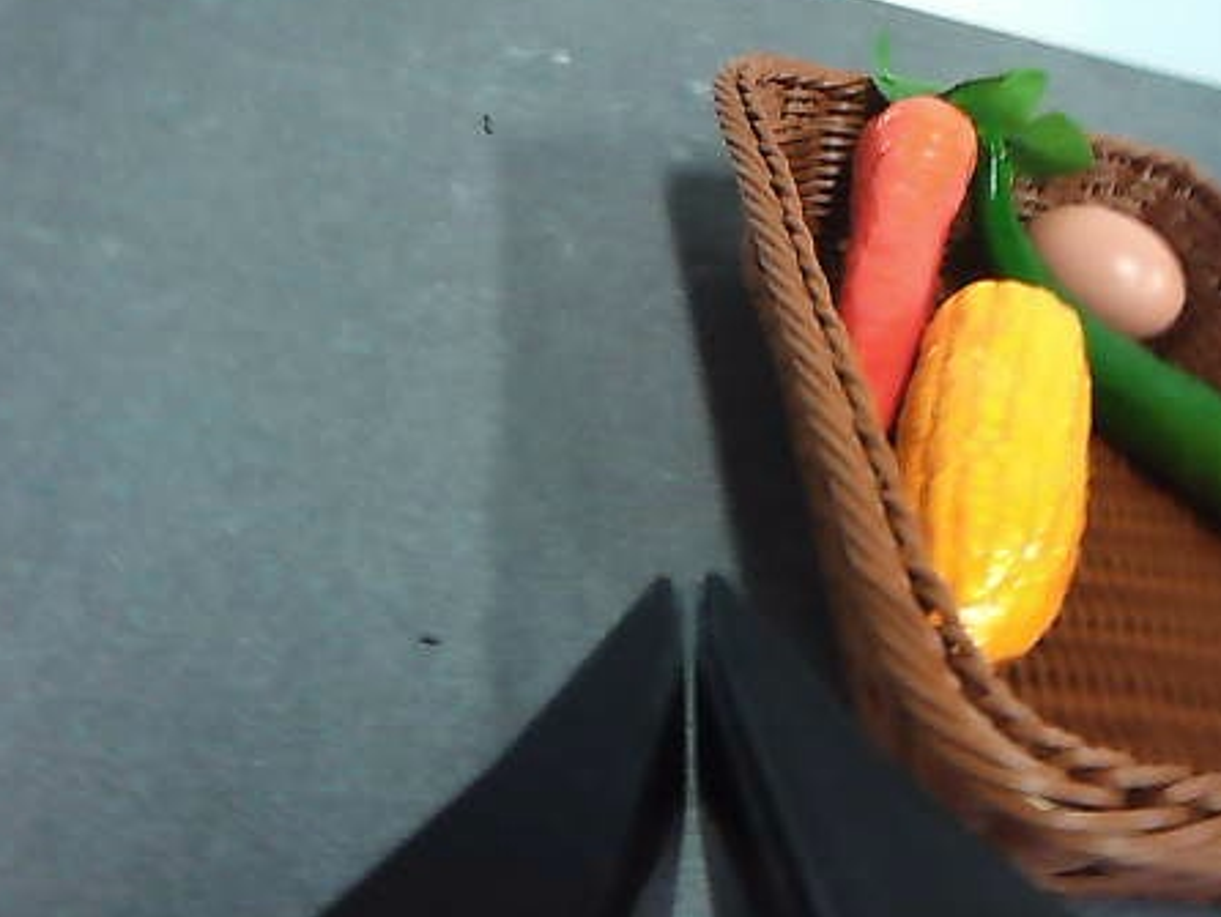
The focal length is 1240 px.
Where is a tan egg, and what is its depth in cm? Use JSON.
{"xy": [1112, 272], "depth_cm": 41.8}
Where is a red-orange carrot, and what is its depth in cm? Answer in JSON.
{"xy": [907, 228], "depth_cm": 37.5}
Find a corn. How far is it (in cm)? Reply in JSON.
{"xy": [1000, 458], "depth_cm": 28.1}
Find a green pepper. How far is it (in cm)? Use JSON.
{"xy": [1178, 420], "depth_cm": 36.2}
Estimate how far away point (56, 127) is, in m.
0.38
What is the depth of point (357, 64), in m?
0.48
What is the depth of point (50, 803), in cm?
21.3
